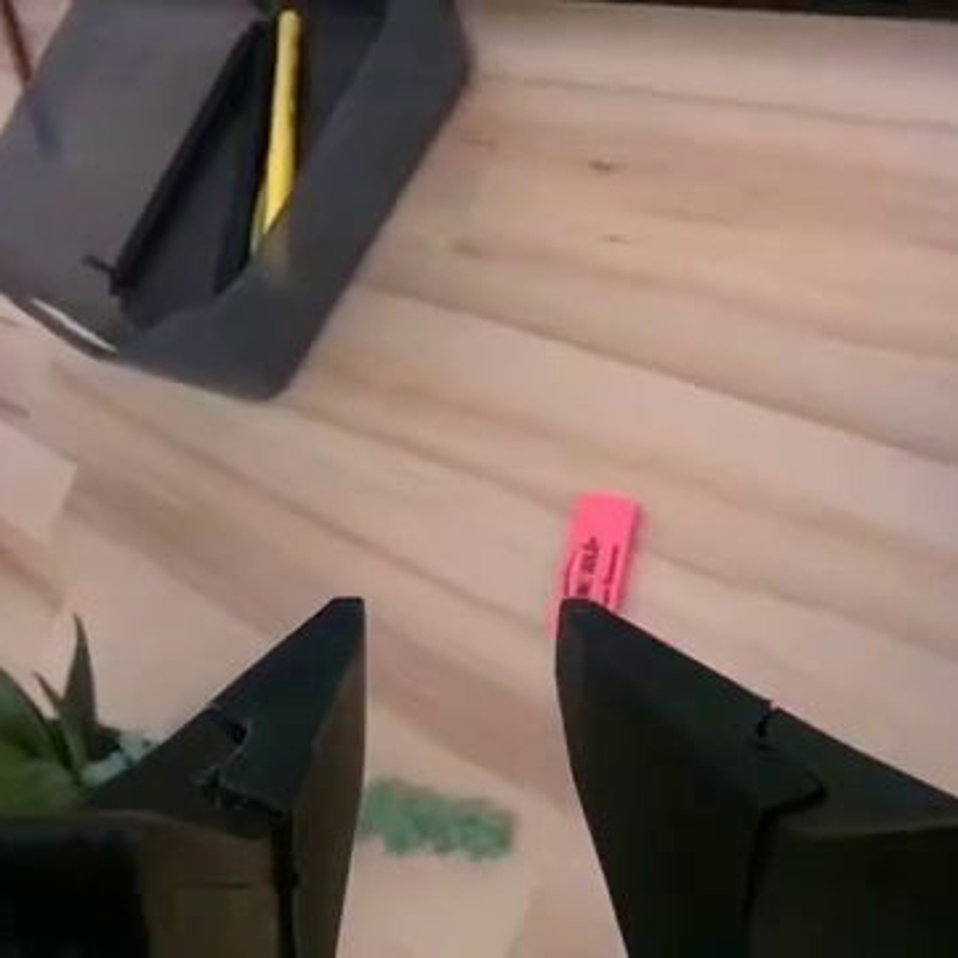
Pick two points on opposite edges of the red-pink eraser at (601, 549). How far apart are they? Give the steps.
Real span: about 2.1 cm
Opposite edges: (566, 542), (631, 556)
Span in pixels = sqrt((631 - 566)^2 + (556 - 542)^2) = 66 px
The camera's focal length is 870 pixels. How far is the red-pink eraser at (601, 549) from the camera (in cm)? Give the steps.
Distance = focal length * real span / span in pixels = 870 * 2.1 / 66 = 27.7 cm
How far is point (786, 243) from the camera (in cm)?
27.7
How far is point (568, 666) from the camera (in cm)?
10.1
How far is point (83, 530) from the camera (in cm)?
40.0
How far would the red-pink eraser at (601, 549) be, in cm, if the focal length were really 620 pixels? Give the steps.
Distance = focal length * real span / span in pixels = 620 * 2.1 / 66 = 19.7 cm
